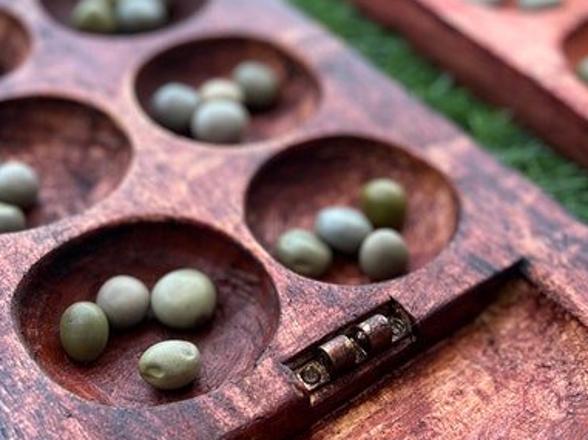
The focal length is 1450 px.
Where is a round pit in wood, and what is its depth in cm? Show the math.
Pixel: (125, 346)
Edges: (17, 315), (277, 300)
Apparent span = √((277 − 17)² + (315 − 300)²) = 260 px
Actual span ≈ 6.6 cm
Distance from the camera = focal length × actual span / apparent span = 1450 × 6.6 / 260 = 36.8 cm
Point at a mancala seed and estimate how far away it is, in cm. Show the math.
Pixel: (84, 331)
Edges: (82, 300), (85, 363)
Apparent span = √((85 − 82)² + (363 − 300)²) = 63 px
Actual span ≈ 1.5 cm
Distance from the camera = focal length × actual span / apparent span = 1450 × 1.5 / 63 = 34.5 cm
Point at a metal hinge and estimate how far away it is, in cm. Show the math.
Pixel: (354, 346)
Edges: (297, 377), (411, 317)
Apparent span = √((411 − 297)² + (377 − 317)²) = 129 px
Actual span ≈ 3.1 cm
Distance from the camera = focal length × actual span / apparent span = 1450 × 3.1 / 129 = 34.8 cm
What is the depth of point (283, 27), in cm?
44.0
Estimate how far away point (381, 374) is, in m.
0.36
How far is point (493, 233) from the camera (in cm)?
37.1
